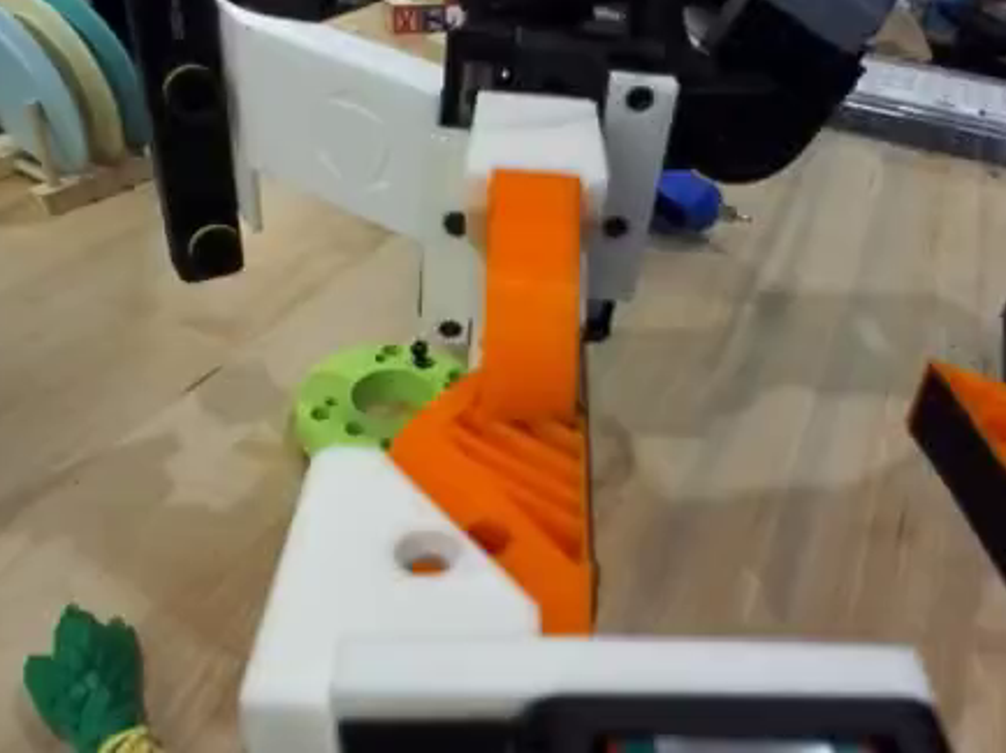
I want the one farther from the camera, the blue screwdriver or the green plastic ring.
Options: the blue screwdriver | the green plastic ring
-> the blue screwdriver
